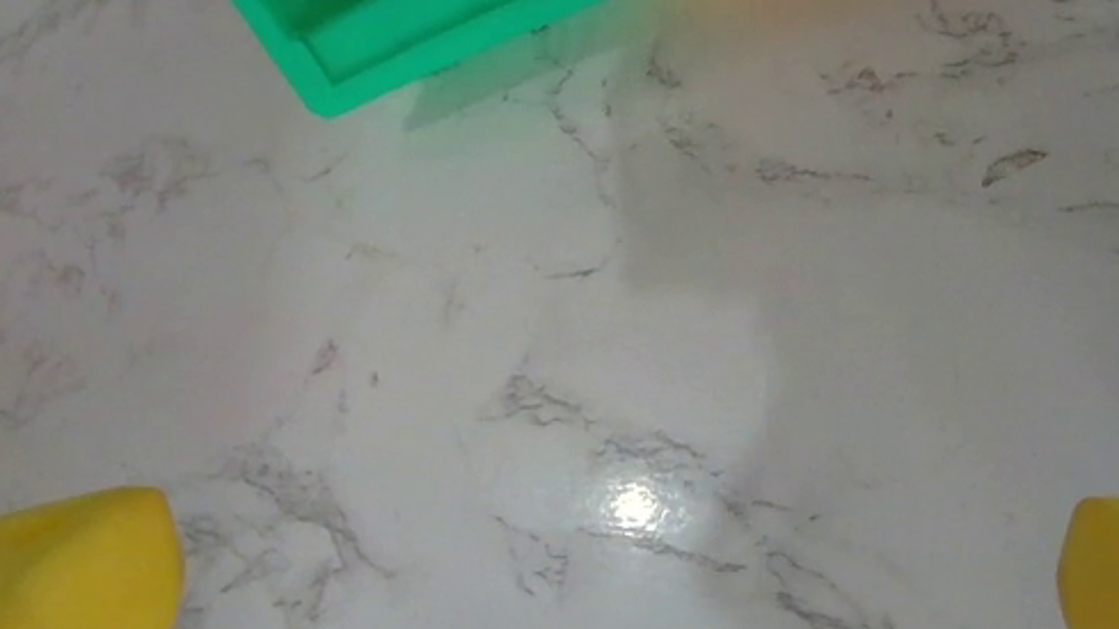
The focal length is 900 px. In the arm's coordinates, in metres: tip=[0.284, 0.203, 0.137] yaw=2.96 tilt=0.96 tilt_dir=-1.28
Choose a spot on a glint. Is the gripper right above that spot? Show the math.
Glint: at (632, 506)
Spot straight below the gripper: (940, 552)
Gap right in the picture ≈ -0.075 m
Gap up in the picture ≈ 0.011 m
Picture right, in the arm's axes = (cos(yaw), sin(yaw)) = (cos(2.96), sin(2.96)) = (-0.984, 0.181)
Picture up, in the arm's axes = (-sin(yaw), cos(yaw)) = (-0.181, -0.984)
Move = gap right × picture right + gap up × picture up = -0.075 × (-0.984, 0.181) + 0.011 × (-0.181, -0.984) = (0.072, -0.024) m
New position = tip + move = (0.284, 0.203) + (0.072, -0.024) = (0.356, 0.179) m
Length of the move = √(0.072² + (-0.024)²) = 0.076 m
Lined up (within 0.02 m)? 0.076 ≥ 0.02, so no
